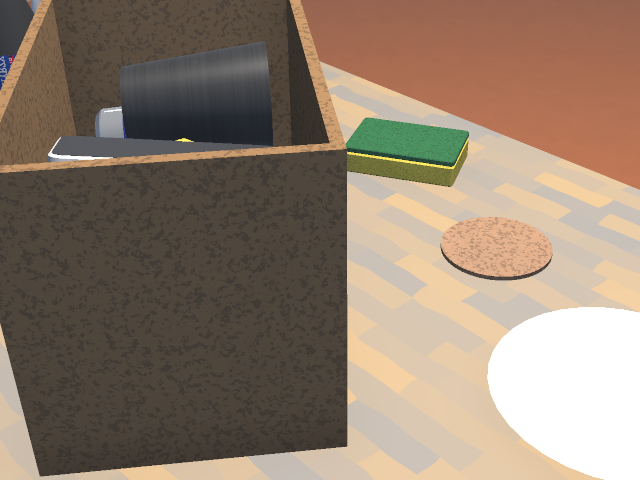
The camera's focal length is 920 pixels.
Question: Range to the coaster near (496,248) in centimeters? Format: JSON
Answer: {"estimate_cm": 79.8}

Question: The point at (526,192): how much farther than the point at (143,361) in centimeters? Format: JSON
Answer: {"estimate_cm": 33.9}

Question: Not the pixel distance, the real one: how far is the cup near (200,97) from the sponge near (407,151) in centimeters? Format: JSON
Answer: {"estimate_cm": 32.4}

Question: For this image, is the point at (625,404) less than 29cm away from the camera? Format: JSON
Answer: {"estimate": false}

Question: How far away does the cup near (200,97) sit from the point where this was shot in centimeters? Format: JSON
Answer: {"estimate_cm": 62.6}

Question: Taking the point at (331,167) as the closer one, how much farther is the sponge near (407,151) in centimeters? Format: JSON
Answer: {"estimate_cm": 41.0}

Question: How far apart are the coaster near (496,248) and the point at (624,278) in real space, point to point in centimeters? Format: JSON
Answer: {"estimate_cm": 10.9}

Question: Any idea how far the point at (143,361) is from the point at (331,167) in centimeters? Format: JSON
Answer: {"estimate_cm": 16.8}

